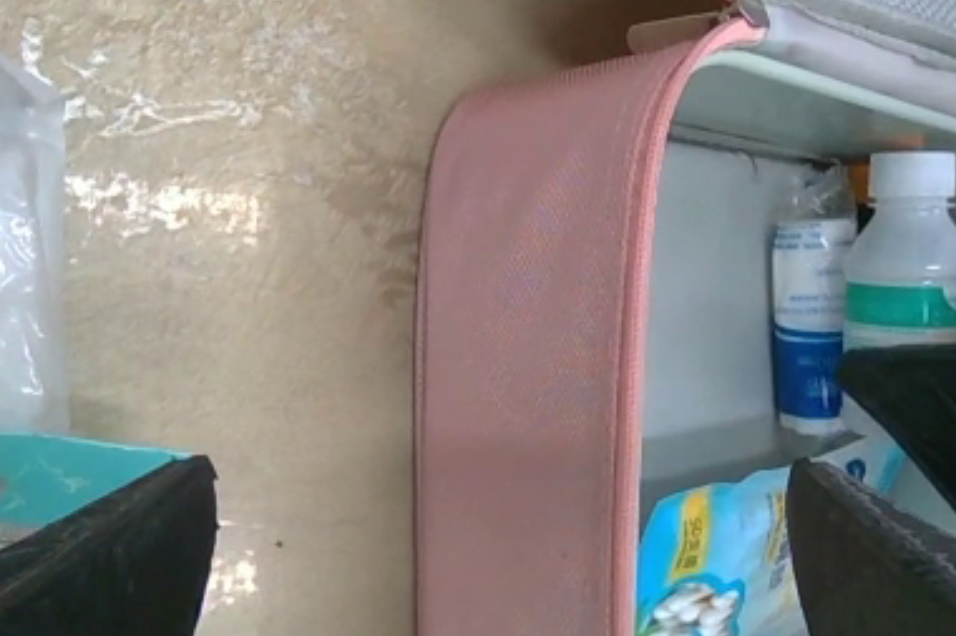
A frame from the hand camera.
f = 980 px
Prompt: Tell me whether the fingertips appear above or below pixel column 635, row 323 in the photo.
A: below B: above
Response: A

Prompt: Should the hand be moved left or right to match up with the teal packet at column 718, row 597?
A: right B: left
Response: A

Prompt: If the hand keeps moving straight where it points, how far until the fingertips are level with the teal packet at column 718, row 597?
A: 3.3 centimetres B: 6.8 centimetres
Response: B

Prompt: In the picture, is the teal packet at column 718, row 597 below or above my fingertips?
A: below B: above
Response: A

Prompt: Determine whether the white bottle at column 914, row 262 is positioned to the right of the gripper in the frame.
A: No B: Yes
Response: B

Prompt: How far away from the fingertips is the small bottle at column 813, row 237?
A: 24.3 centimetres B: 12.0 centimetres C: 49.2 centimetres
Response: A

